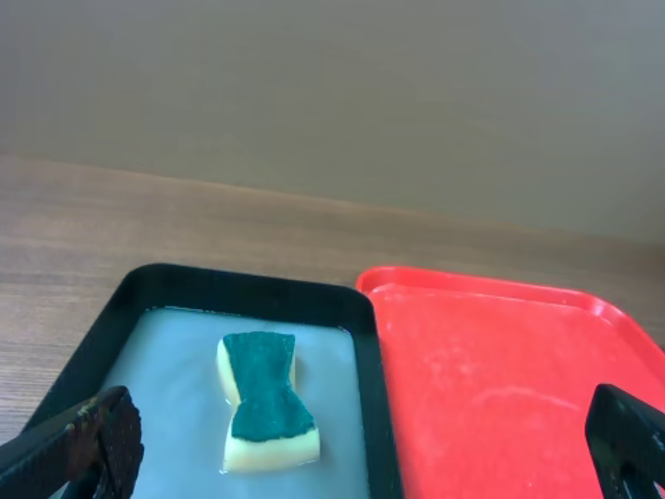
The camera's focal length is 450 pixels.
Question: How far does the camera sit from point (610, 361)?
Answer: Roughly 408 mm

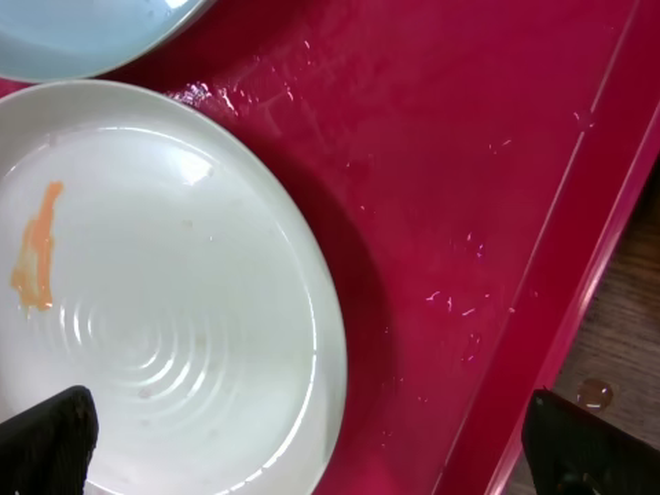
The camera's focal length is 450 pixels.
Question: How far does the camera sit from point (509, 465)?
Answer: Roughly 145 mm

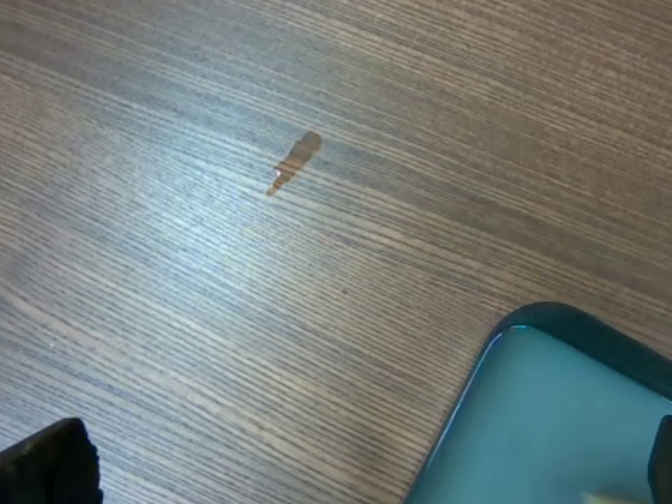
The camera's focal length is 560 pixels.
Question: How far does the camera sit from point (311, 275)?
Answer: Roughly 250 mm

